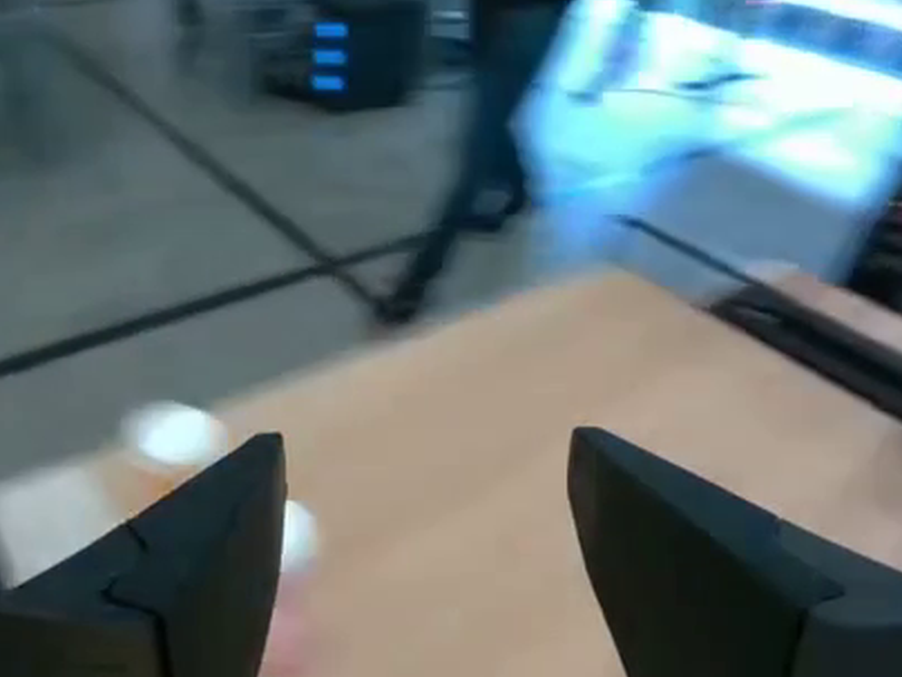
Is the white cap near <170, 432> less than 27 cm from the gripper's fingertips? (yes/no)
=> Yes.
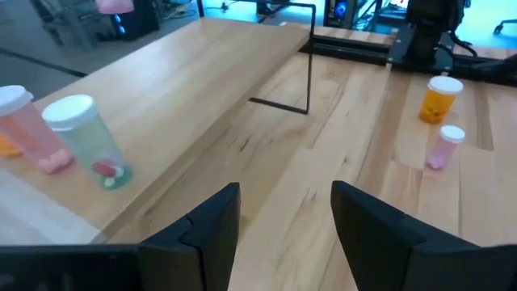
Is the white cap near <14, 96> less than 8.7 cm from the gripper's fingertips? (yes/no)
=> No.
